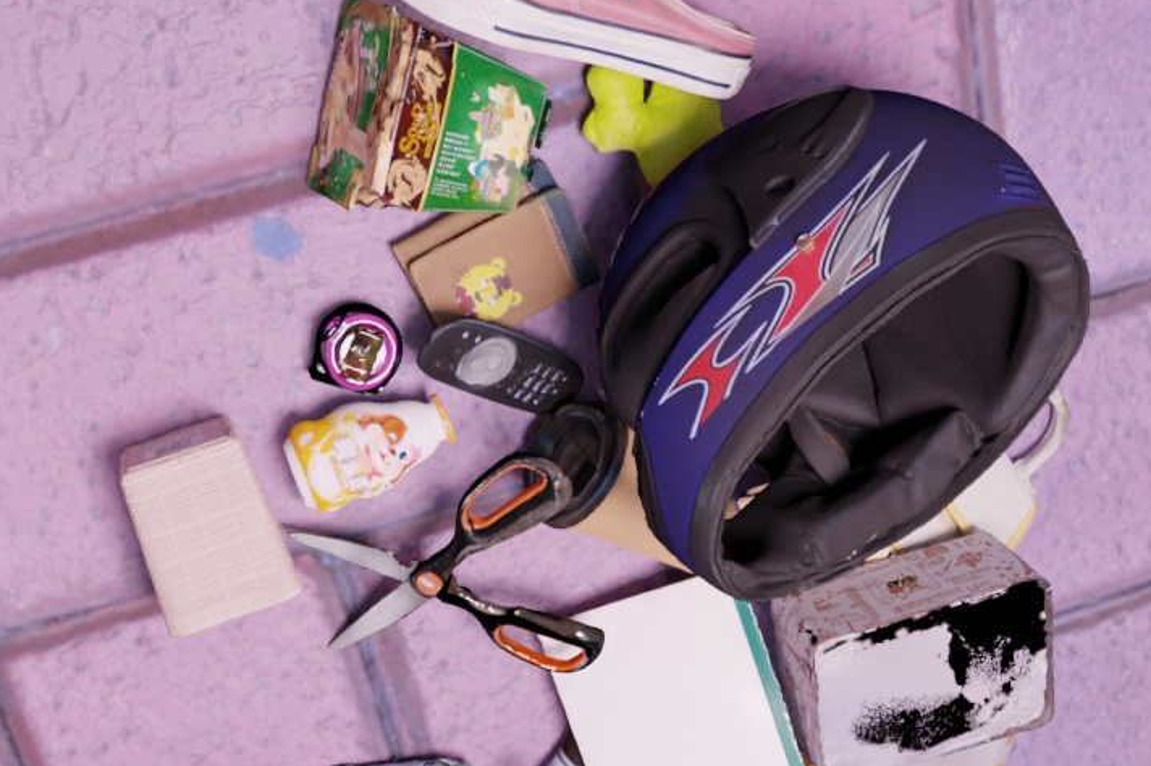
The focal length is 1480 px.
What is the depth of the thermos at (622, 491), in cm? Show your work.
Opposite edges: (538, 416), (685, 570)
Physical size across the line of sight ≈ 14.6 cm
Size in pixels = √((685 − 538)² + (570 − 416)²) = 213 px
Distance from the camera = focal length × physical size ÷ size in pixels = 1480 × 14.6 ÷ 213 = 101.4 cm
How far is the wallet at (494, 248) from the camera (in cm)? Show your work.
Opposite edges: (419, 300), (575, 214)
Physical size across the line of sight ≈ 11.7 cm
Size in pixels = √((575 − 419)² + (300 − 214)²) = 178 px
Distance from the camera = focal length × physical size ÷ size in pixels = 1480 × 11.7 ÷ 178 = 97.3 cm
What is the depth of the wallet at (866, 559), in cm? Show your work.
Opposite edges: (739, 497), (894, 551)
Physical size across the line of sight ≈ 11.6 cm
Size in pixels = √((894 − 739)² + (551 − 497)²) = 164 px
Distance from the camera = focal length × physical size ÷ size in pixels = 1480 × 11.6 ÷ 164 = 104.7 cm
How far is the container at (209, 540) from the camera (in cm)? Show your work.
Opposite edges: (173, 430), (239, 618)
Physical size across the line of sight ≈ 12.8 cm
Size in pixels = √((239 − 173)² + (618 − 430)²) = 199 px
Distance from the camera = focal length × physical size ÷ size in pixels = 1480 × 12.8 ÷ 199 = 95.2 cm
